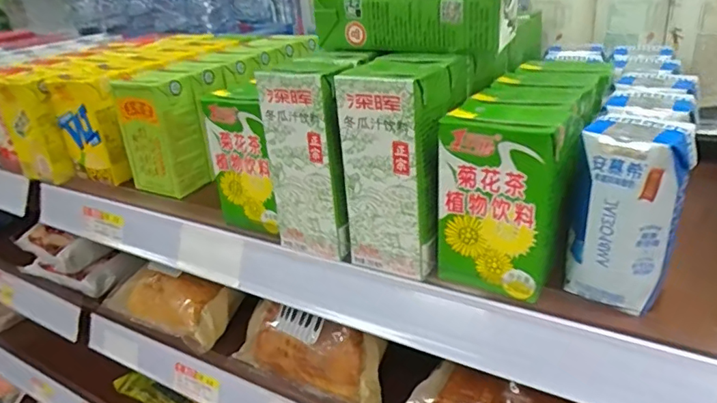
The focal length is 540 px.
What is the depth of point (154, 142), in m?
0.487
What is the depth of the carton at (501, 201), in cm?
32.9
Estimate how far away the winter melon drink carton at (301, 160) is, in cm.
38.5
